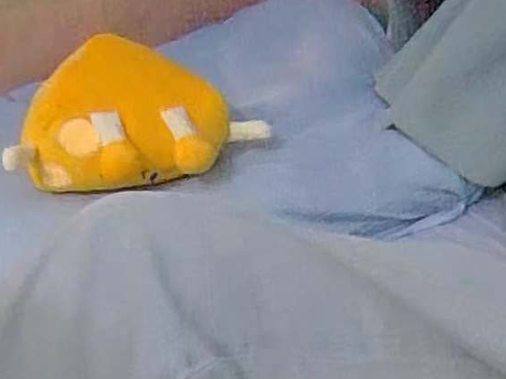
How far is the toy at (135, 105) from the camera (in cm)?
62.1
